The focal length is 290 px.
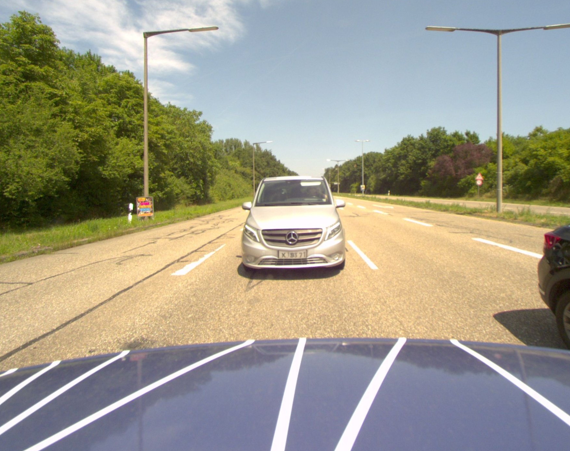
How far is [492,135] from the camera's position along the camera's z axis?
153 feet

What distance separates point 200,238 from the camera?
1066cm

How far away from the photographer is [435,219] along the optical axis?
14211mm

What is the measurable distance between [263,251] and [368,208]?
1938 cm

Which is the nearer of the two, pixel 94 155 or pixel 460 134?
pixel 94 155

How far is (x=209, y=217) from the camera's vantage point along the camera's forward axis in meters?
19.0

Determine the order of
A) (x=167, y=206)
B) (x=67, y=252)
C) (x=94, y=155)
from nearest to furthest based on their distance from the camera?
(x=67, y=252)
(x=94, y=155)
(x=167, y=206)

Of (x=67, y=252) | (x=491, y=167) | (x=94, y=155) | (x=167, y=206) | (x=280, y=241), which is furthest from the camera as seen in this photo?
(x=491, y=167)

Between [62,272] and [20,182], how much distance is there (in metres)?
5.59

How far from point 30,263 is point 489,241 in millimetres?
12281

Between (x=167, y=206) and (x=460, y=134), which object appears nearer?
(x=167, y=206)

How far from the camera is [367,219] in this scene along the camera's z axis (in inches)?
593

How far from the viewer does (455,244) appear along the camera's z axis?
807 centimetres

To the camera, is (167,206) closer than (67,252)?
No

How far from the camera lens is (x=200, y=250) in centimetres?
867

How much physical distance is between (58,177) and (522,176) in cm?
4003

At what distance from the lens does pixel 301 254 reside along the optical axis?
4.93 meters

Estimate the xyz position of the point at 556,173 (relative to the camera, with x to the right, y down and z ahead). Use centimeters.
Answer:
(2636, -499, 2646)

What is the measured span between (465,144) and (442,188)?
9.02 metres

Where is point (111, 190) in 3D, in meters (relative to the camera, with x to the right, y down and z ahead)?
(-10.08, -2.13, 17.91)

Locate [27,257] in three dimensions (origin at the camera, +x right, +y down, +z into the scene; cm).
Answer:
(-614, 72, 765)

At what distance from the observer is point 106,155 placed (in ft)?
52.0

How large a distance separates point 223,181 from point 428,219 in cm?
4030
